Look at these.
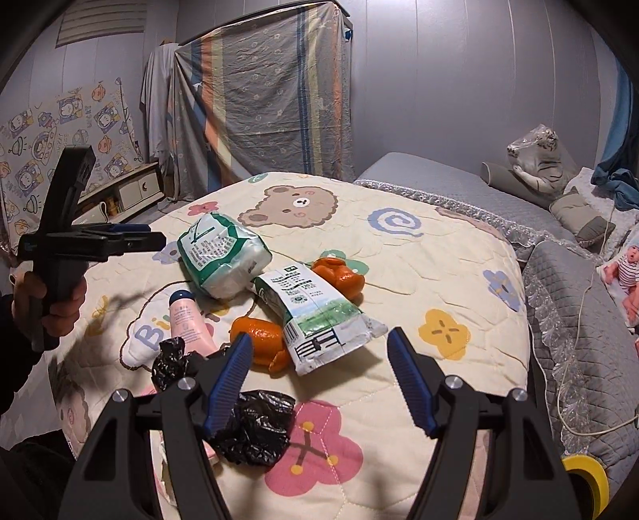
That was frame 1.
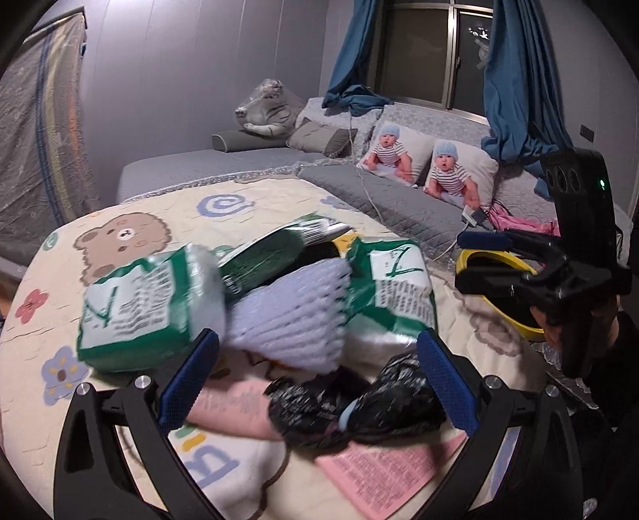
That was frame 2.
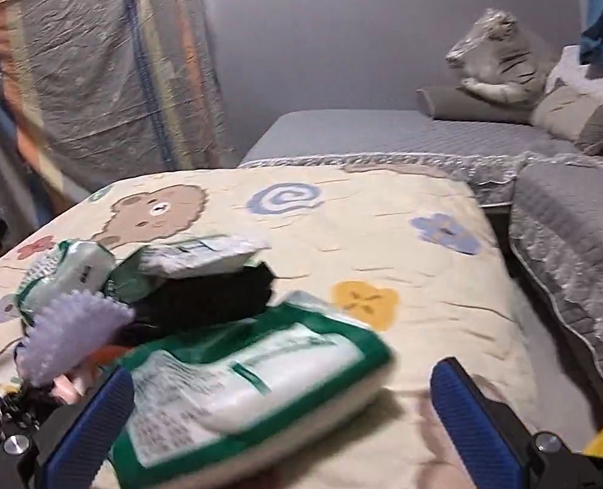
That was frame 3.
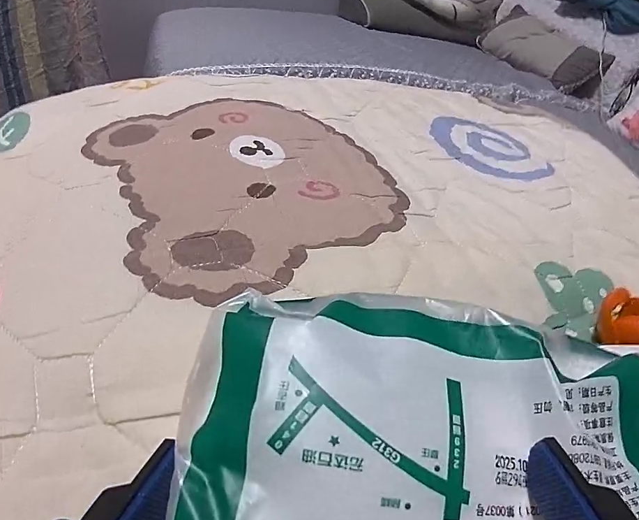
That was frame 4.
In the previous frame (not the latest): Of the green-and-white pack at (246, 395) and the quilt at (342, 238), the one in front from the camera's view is the green-and-white pack.
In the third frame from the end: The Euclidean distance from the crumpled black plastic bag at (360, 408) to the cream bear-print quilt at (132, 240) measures 16.3 inches.
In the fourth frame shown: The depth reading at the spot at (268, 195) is 10.0 inches.
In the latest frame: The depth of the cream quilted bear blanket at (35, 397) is 5.4 inches.
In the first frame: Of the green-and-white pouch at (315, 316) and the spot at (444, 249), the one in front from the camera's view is the green-and-white pouch at (315, 316).
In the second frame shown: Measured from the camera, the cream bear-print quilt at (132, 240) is 12.8 inches away.
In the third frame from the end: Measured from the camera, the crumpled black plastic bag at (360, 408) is 4.8 inches away.
